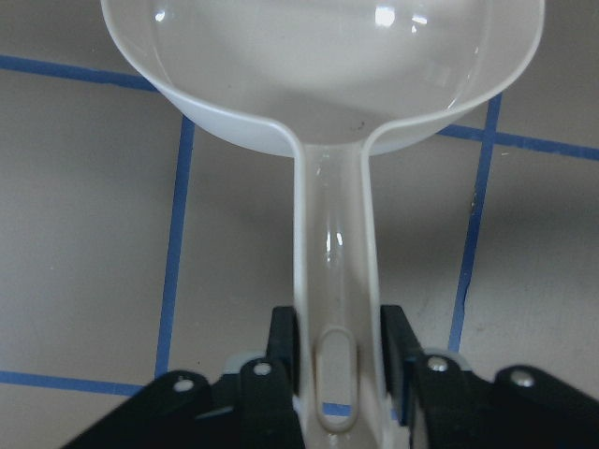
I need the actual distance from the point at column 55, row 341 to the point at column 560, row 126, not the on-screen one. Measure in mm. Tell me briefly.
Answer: The point at column 55, row 341 and the point at column 560, row 126 are 440 mm apart.
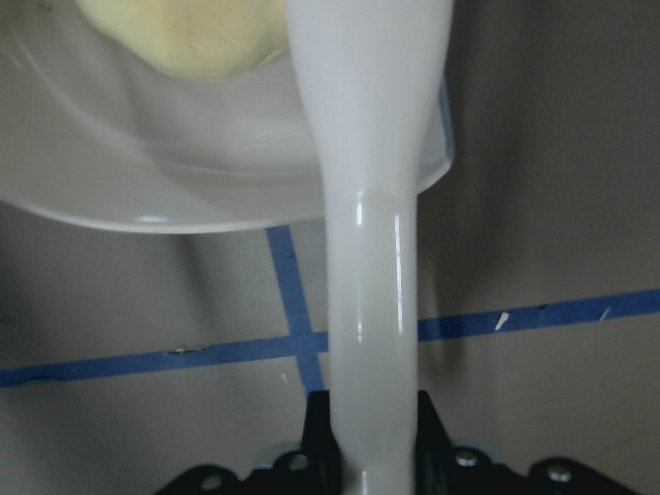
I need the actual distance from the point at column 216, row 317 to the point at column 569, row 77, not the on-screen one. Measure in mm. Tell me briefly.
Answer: The point at column 216, row 317 and the point at column 569, row 77 are 165 mm apart.
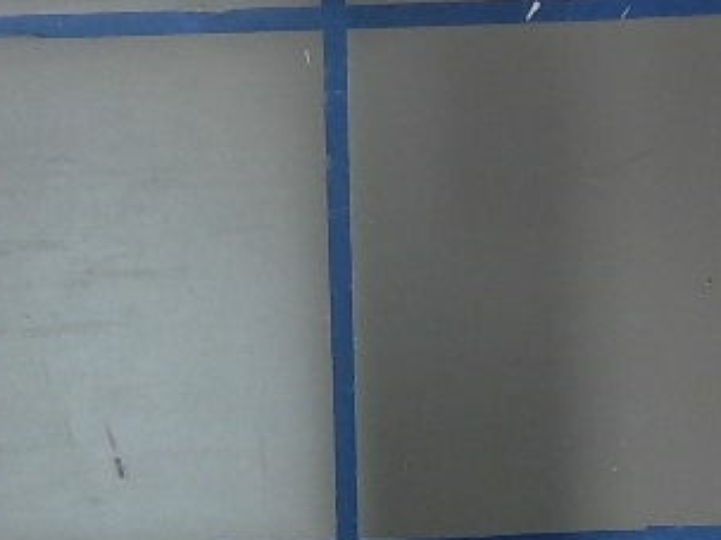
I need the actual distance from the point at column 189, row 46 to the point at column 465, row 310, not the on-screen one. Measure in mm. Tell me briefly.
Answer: The point at column 189, row 46 and the point at column 465, row 310 are 163 mm apart.
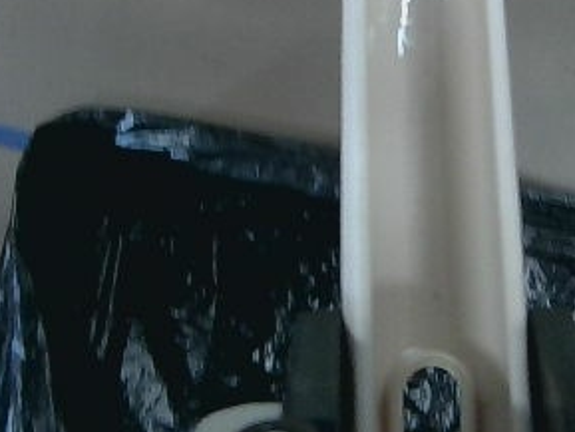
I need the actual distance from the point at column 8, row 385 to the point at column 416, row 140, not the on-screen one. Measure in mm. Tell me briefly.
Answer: The point at column 8, row 385 and the point at column 416, row 140 are 250 mm apart.
